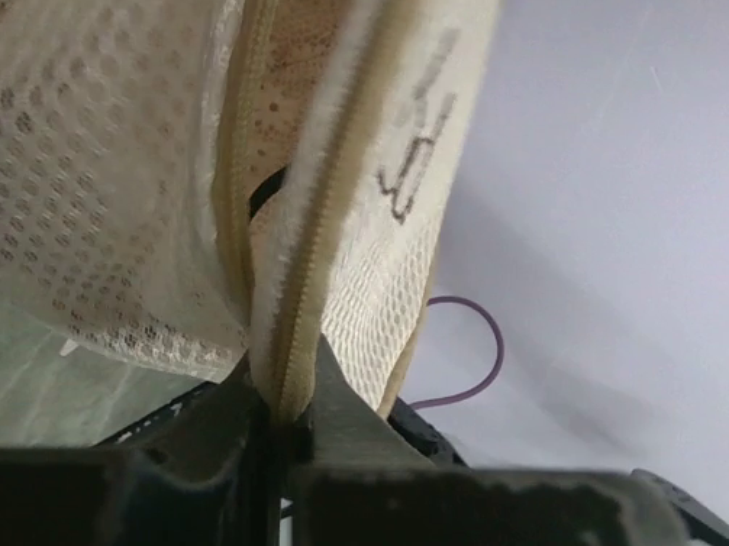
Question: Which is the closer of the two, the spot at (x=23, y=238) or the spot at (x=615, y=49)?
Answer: spot at (x=23, y=238)

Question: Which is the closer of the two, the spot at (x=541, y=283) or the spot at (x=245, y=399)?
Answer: spot at (x=245, y=399)

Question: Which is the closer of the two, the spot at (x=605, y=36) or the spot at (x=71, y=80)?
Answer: spot at (x=71, y=80)

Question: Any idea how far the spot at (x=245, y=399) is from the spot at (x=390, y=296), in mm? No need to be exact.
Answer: 81

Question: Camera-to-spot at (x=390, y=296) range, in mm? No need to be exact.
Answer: 172

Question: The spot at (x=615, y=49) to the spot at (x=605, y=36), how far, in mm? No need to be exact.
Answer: 15

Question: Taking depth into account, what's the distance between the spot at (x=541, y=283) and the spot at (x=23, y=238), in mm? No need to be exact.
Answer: 586

